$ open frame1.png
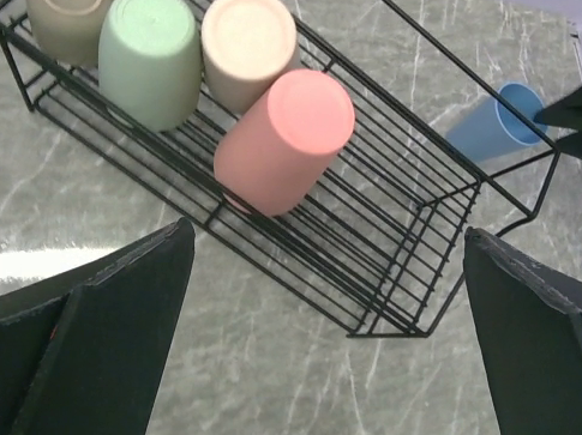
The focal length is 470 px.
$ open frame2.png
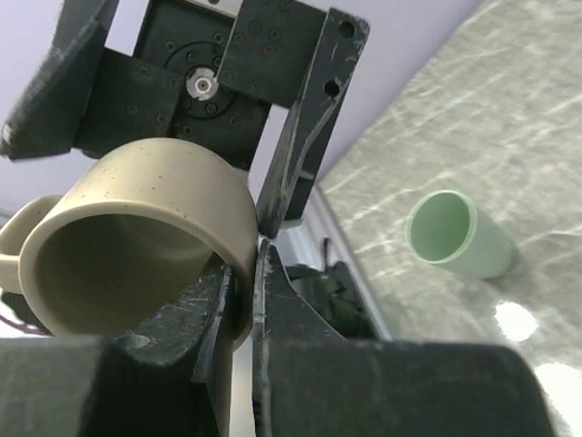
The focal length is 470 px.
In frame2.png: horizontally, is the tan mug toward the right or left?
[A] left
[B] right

A

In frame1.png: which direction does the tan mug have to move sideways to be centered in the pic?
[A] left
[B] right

B

